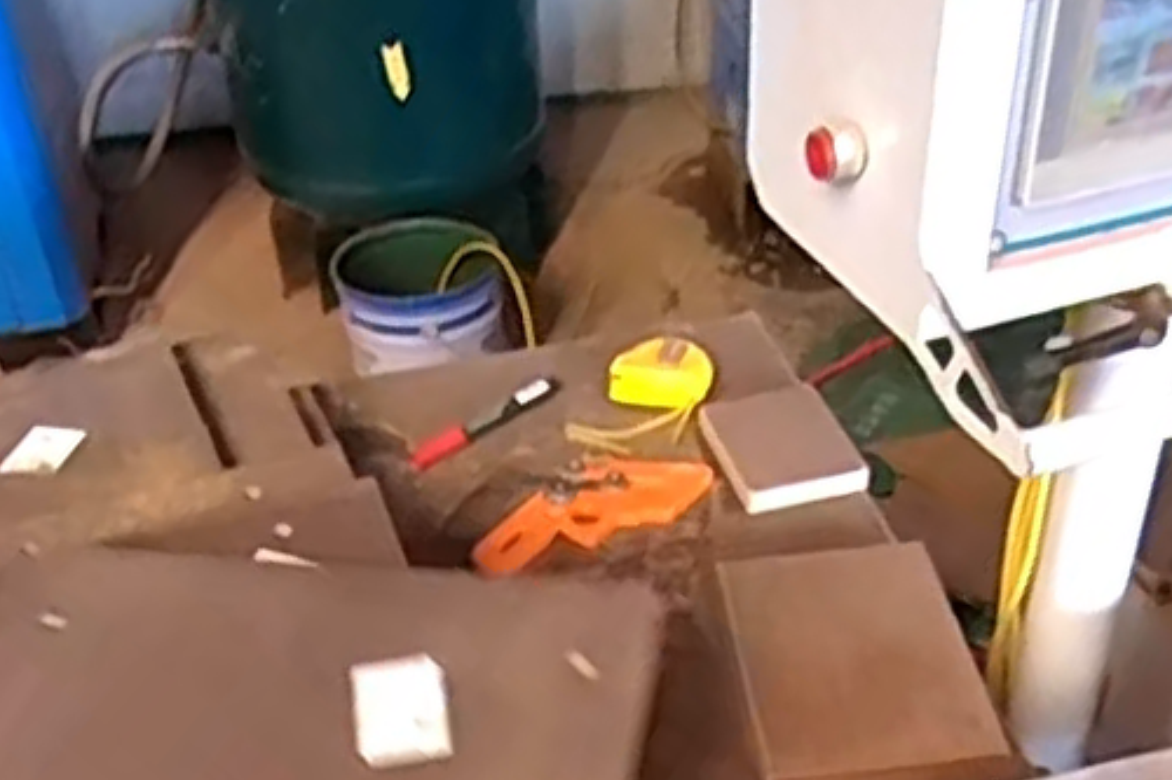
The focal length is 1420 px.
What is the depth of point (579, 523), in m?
1.013
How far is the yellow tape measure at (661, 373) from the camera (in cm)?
112.9
